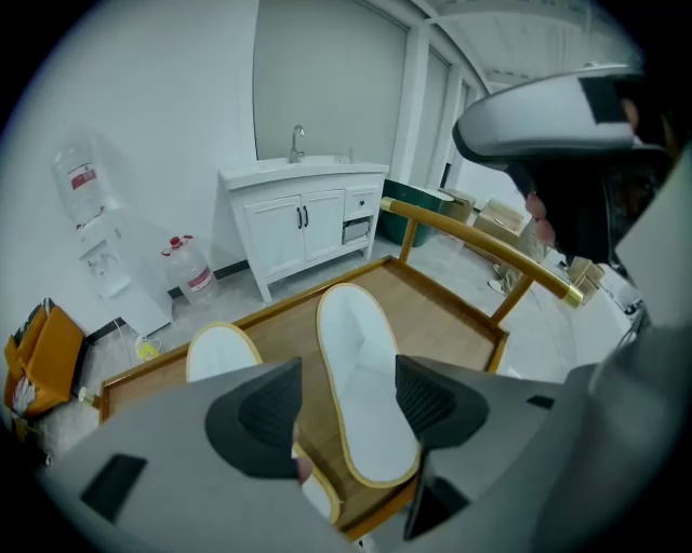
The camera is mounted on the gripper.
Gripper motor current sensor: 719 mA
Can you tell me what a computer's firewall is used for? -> Blocking unwanted network traffic
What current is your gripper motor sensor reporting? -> The gripper motor current sensor reads 719 mA.
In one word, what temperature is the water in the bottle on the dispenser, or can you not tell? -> Unknown
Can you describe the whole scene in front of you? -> I see a wooden surface with a raised handle, with flat white sole-shaped items edged in yellow lying on it. Behind it are a white sink cabinet, a water dispenser and large plastic water bottles against pale walls. Cardboard boxes and a dark green container are off to the right.
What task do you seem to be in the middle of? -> Handling white soles or slippers
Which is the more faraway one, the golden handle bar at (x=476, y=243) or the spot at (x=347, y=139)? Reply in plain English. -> It would be the spot at (x=347, y=139).
